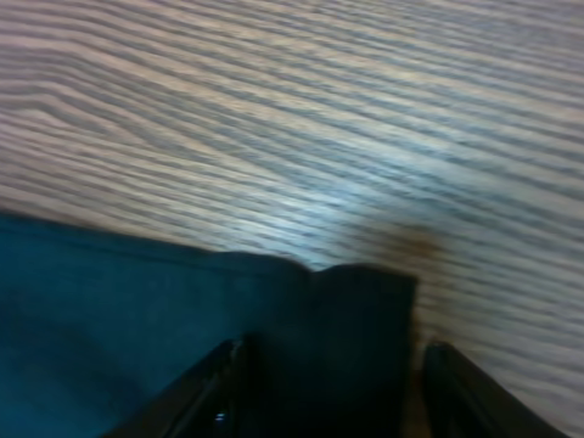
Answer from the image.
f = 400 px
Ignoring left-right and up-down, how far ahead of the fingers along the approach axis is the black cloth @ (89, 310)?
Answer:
approx. 0.6 in
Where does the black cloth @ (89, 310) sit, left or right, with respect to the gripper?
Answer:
left
